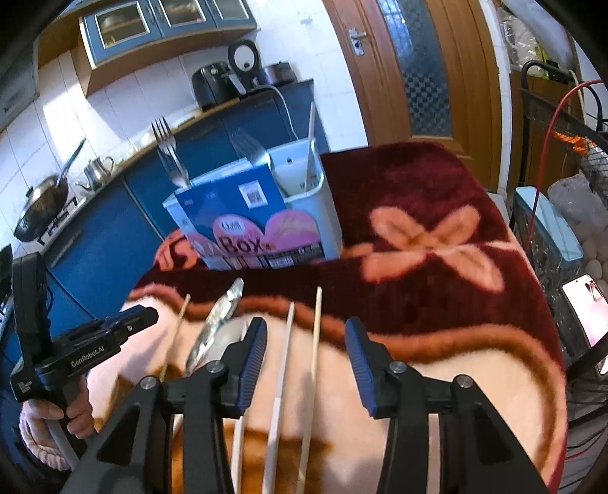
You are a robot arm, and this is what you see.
**Question:** As seen in the photo, which lies farther from the camera: the foil-wrapped utensil at pixel (217,323) or the pale chopstick at pixel (283,365)?
**Answer:** The foil-wrapped utensil.

**Question:** Give me the range from the camera to the surface at (323,341).
**Answer:** 179 millimeters.

**Question:** Tell me the distance from the viewpoint to the surface at (306,463).
**Answer:** 111 millimeters.

**Question:** Quick one: the surface at (317,96) or the wooden chopstick at pixel (314,353), which is farther out from the camera?
**Answer:** The surface at (317,96).

**Question:** The wooden chopstick at pixel (314,353) and the pale chopstick at pixel (283,365): distance?
**Answer:** 26 millimeters.

